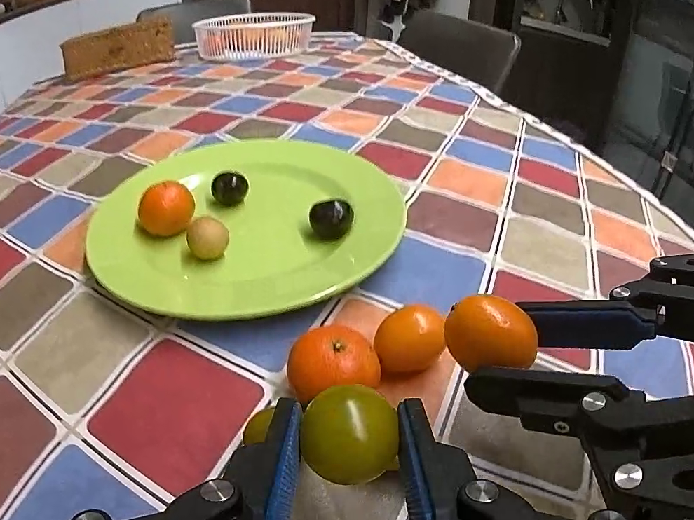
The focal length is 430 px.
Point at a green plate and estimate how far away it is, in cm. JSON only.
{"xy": [273, 269], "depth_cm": 25.7}
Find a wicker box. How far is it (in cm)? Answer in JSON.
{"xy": [148, 41], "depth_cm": 73.0}
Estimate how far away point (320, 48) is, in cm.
83.7
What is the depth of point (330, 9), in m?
2.071
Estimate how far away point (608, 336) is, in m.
0.137
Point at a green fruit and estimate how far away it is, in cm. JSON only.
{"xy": [351, 433], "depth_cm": 11.0}
